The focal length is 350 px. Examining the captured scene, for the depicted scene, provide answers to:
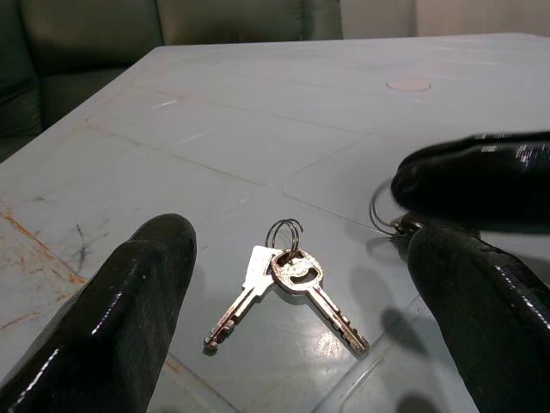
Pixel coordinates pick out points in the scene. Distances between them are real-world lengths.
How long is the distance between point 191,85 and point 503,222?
16.22 inches

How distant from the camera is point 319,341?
122 mm

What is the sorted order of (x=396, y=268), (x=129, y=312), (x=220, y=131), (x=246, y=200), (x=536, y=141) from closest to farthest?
1. (x=129, y=312)
2. (x=536, y=141)
3. (x=396, y=268)
4. (x=246, y=200)
5. (x=220, y=131)

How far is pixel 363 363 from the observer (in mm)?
114

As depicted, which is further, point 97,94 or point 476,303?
point 97,94

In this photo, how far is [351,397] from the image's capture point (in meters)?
0.105

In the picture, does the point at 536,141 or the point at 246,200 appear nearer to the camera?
the point at 536,141

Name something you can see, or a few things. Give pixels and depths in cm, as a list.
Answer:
- keys [285, 285]: 14.1 cm

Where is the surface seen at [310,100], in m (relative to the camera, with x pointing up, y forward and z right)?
(0.110, 0.369, 0.035)

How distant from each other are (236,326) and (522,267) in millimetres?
93

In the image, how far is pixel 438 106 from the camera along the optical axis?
13.04 inches

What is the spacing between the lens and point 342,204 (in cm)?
19.4

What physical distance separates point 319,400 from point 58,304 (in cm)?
11.5

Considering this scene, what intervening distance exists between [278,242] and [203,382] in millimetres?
74

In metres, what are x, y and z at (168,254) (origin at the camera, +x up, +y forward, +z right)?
(-0.011, 0.079, -0.025)

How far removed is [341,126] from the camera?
29.9 cm

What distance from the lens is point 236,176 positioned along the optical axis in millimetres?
230

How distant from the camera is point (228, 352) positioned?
0.119 metres
